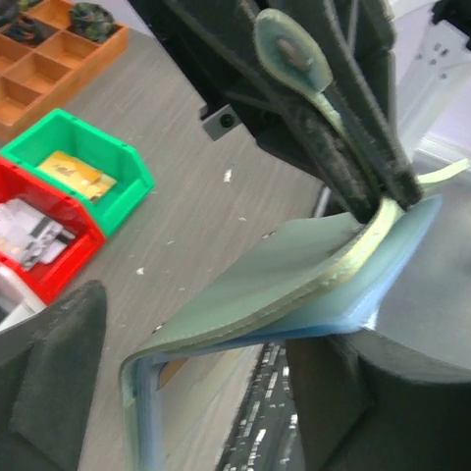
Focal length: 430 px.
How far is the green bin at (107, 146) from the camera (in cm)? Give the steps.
True size ≈ 18.7 cm
Opposite edges: (33, 125), (137, 206)
Size in pixels = √((137 - 33)² + (206 - 125)²) = 132 px
Distance = focal length · true size / size in pixels = 430 · 18.7 / 132 = 60.9 cm
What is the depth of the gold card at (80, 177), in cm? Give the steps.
True size ≈ 10.8 cm
Opposite edges: (47, 157), (107, 193)
Size in pixels = √((107 - 47)² + (193 - 157)²) = 70 px
Distance = focal length · true size / size in pixels = 430 · 10.8 / 70 = 66.3 cm
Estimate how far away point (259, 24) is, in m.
0.10
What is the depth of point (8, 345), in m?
0.09
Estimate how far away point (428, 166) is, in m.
0.81
